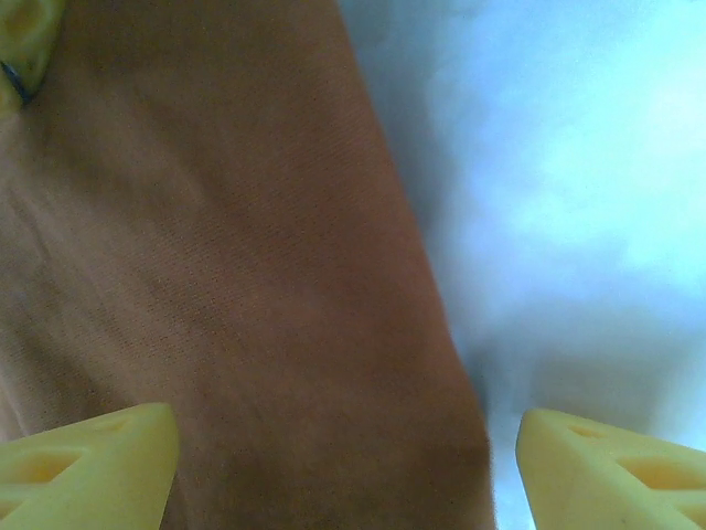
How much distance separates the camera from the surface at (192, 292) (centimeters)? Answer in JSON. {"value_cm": 10.5}
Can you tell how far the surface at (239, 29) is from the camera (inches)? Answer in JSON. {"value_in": 3.5}
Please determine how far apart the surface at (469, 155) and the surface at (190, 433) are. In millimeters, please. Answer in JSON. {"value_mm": 100}
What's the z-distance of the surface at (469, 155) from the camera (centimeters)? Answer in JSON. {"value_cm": 8.5}
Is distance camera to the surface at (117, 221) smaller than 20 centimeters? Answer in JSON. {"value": true}
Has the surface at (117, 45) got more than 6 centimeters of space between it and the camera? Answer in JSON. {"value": true}
